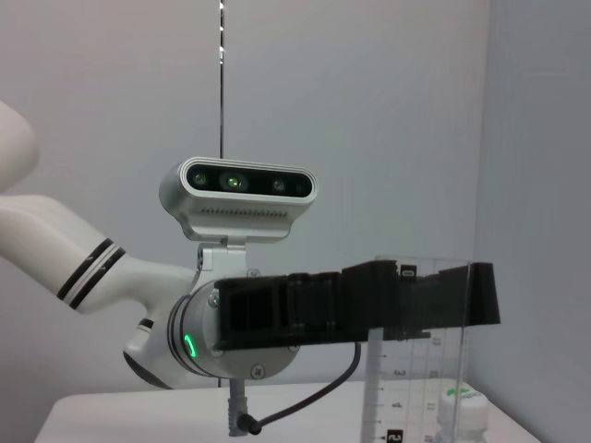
The camera is separated from the point at (291, 378) by 84.0 cm.
Ranking the point at (107, 279) and the point at (116, 114) by depth, the farther comes out as the point at (116, 114).
The depth of the point at (26, 163) is 47.6 cm.
Of the point at (236, 217) and the point at (318, 378), the shallower in depth is the point at (236, 217).
